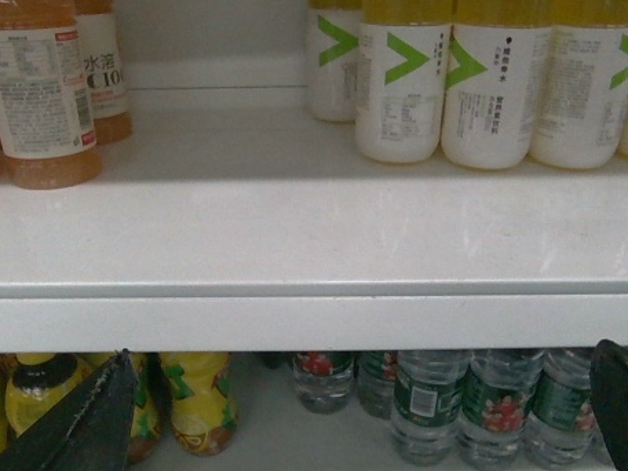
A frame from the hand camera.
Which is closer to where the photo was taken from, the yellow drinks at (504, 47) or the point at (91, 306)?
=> Of the yellow drinks at (504, 47) and the point at (91, 306), the one in front from the camera's view is the point at (91, 306).
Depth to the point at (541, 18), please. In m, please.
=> From the lens, the point at (541, 18) is about 0.37 metres away.
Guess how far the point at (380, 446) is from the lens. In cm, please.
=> From the viewpoint of this photo, the point at (380, 446) is 56 centimetres away.
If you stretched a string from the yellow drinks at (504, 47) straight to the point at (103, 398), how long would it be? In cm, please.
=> The real-world distance between the yellow drinks at (504, 47) and the point at (103, 398) is approximately 36 centimetres.
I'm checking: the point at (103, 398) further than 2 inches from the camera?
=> yes
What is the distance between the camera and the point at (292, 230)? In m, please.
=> The point at (292, 230) appears at a camera distance of 0.33 metres.
